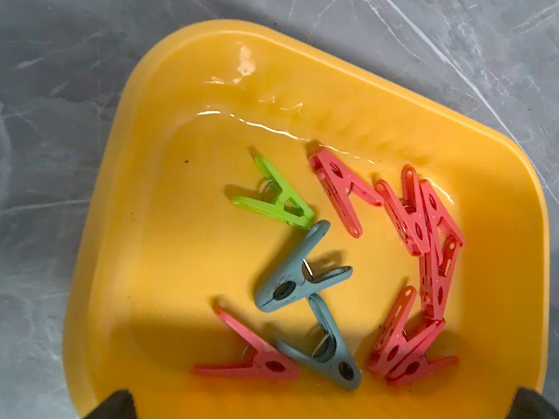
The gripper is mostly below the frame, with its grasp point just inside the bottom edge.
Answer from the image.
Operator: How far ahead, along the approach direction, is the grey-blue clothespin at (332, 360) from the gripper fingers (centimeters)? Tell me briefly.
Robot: I'd say 9.1 centimetres.
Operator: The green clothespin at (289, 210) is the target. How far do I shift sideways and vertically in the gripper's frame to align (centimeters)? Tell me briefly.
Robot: Move the gripper 2.5 centimetres left and 2.4 centimetres down.
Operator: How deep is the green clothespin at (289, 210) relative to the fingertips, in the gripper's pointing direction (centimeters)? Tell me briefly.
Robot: Estimated 13.7 centimetres.
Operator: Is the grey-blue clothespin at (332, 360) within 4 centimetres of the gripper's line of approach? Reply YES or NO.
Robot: NO
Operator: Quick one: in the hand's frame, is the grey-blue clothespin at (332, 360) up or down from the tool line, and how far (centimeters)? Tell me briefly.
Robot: It's 8.8 centimetres down.
